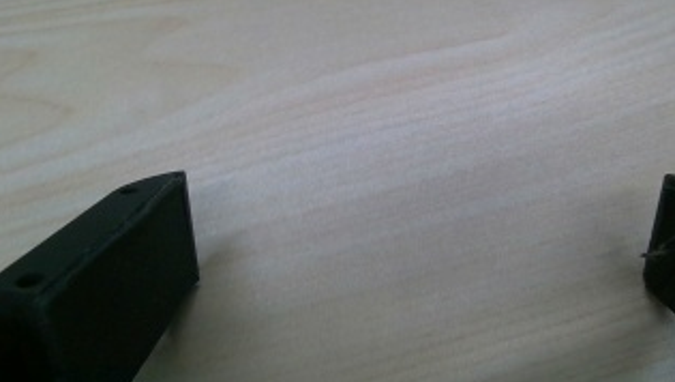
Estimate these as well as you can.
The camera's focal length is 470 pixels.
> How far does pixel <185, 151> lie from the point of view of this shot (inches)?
4.6 in
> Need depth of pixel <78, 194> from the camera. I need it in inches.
4.5 in
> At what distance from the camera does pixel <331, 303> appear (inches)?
3.9 in
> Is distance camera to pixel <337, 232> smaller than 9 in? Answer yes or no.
yes
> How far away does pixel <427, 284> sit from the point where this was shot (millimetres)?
99 mm
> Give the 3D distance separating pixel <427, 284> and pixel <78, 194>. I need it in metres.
0.083 m
